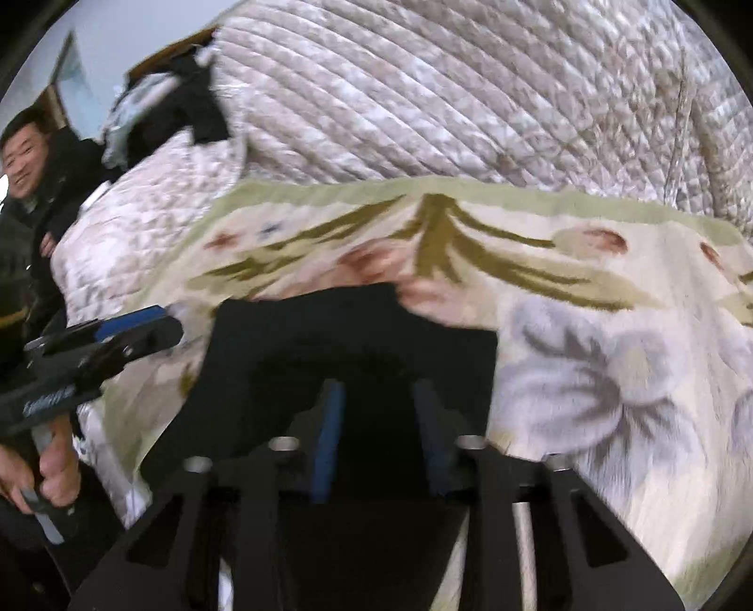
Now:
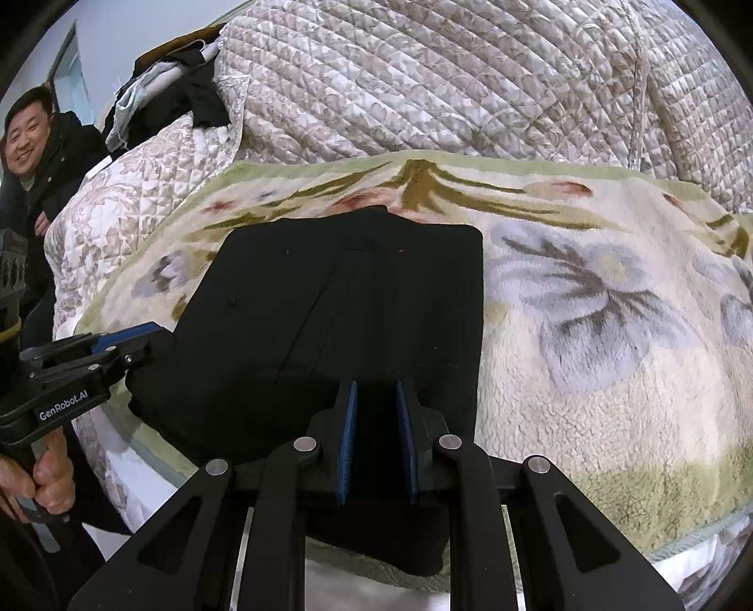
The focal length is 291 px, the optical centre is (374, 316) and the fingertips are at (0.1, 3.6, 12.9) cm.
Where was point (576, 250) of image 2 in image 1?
[601, 344]
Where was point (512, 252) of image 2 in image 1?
[530, 355]
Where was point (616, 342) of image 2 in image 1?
[612, 477]
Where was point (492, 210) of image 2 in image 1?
[515, 280]
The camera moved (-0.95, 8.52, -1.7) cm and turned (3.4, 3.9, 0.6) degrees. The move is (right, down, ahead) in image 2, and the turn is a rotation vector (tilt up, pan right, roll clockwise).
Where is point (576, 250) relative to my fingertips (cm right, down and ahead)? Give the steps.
Same point in image 1: (601, 344)
Lens distortion: too large to triangulate
Depth ≈ 19.4 cm
Right of the camera ≈ 16.7 cm
Down from the camera ≈ -5.5 cm
From the fingertips = (right, down, depth) − fingertips = (16.7, -5.5, 19.4) − (0.1, 3.6, 12.9) = (16.6, -9.1, 6.5) cm
Between the fingers? no
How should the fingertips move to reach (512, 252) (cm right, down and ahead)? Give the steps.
Same point in image 1: (530, 355)
Lens distortion: too large to triangulate
Depth ≈ 20.1 cm
Right of the camera ≈ 10.5 cm
Down from the camera ≈ -4.9 cm
From the fingertips = (right, down, depth) − fingertips = (10.5, -4.9, 20.1) − (0.1, 3.6, 12.9) = (10.4, -8.5, 7.2) cm
Between the fingers? no
